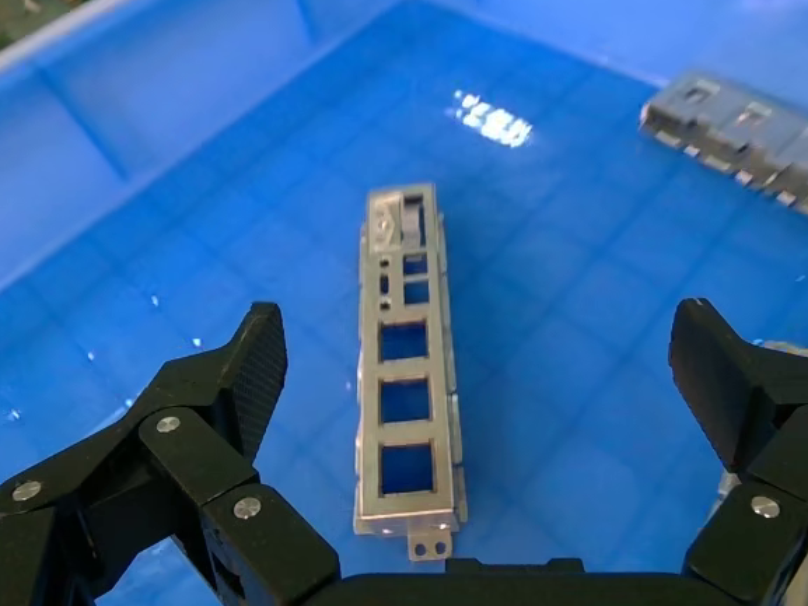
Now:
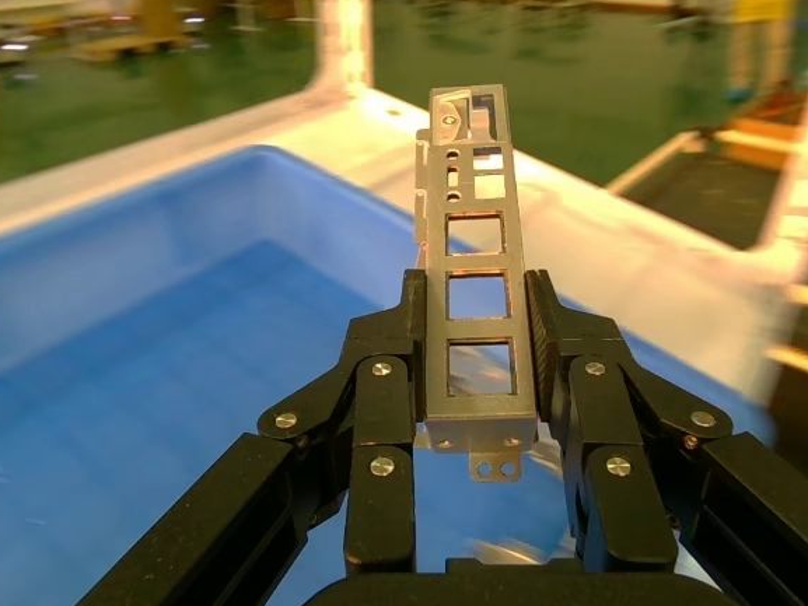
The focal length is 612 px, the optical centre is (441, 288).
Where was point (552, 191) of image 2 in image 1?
out of view
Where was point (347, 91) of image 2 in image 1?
out of view
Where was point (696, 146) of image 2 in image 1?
out of view
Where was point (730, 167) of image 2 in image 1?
out of view
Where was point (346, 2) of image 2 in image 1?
out of view
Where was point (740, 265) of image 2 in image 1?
out of view
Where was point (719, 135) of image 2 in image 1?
out of view
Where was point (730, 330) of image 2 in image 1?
out of view
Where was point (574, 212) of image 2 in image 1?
out of view
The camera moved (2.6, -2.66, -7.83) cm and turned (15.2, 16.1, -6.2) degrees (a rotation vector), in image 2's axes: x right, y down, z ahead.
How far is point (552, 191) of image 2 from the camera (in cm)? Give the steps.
Match in image 1: out of view, so can't triangulate
Estimated depth ≈ 57.4 cm
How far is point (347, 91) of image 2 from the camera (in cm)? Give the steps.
Match in image 1: out of view, so can't triangulate
Estimated depth ≈ 64.3 cm
